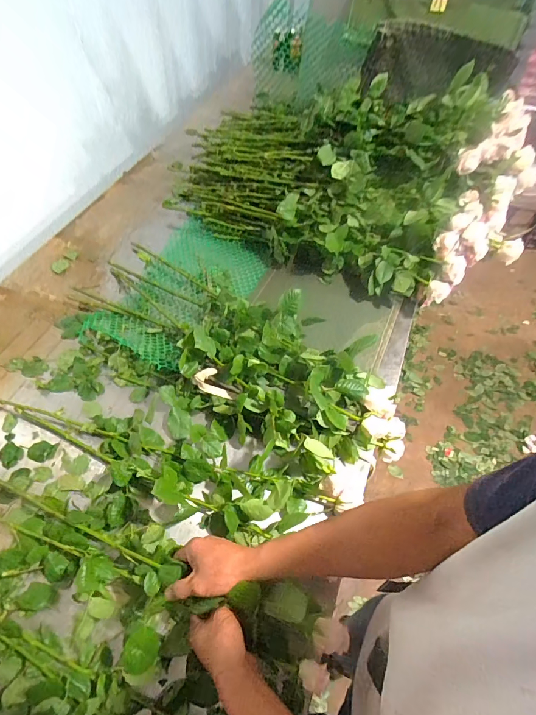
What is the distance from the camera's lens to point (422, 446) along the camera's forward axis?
4.878ft

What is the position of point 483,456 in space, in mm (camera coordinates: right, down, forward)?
(860, 417, 1445)

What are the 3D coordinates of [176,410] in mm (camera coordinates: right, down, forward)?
(-174, 111, 677)

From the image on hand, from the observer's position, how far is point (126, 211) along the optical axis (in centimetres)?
114.1

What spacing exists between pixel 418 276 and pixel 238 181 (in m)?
0.54

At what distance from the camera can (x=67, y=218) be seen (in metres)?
1.24

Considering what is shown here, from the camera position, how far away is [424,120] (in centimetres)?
95.3

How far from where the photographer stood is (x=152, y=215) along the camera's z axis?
1.14 meters

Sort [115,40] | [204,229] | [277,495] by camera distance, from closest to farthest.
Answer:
1. [277,495]
2. [204,229]
3. [115,40]

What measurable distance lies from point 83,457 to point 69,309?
0.40 meters

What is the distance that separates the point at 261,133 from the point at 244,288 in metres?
0.44

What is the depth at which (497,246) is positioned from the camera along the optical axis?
876 mm

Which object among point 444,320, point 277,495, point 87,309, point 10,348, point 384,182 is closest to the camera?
point 277,495

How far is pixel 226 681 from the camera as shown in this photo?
0.32 m

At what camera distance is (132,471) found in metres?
0.57

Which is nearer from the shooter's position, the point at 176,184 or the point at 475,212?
the point at 475,212

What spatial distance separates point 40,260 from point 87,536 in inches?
30.22

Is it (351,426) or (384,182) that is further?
(384,182)

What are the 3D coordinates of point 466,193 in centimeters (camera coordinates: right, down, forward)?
(42.5, -33.0, 89.1)

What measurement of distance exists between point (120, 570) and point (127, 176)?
1190mm

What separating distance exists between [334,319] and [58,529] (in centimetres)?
68.6

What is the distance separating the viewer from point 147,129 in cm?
154.0

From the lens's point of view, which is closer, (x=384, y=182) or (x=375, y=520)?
(x=375, y=520)
